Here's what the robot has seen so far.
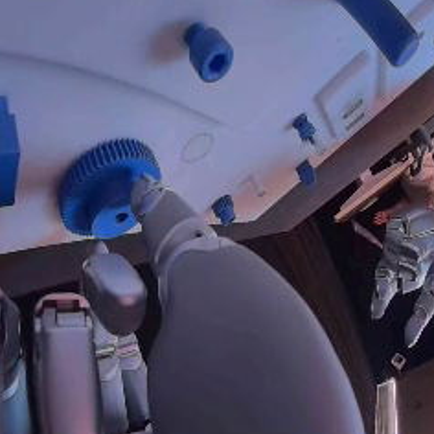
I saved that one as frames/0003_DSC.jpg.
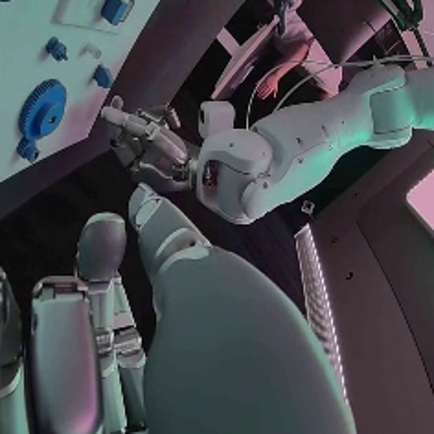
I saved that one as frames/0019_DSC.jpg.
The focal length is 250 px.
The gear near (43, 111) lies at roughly 0.214 meters from the camera.
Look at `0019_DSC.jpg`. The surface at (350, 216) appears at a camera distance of 2.568 meters.
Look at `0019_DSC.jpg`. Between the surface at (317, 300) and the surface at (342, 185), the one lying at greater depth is the surface at (342, 185).
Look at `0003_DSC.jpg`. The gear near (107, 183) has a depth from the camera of 0.119 meters.
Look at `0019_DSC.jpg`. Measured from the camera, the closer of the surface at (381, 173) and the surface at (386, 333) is the surface at (386, 333).
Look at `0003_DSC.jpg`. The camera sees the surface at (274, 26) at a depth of 0.111 meters.
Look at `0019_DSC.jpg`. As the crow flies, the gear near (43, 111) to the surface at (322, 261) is 2.602 meters.
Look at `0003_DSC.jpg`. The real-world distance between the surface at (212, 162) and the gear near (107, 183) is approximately 0.094 meters.
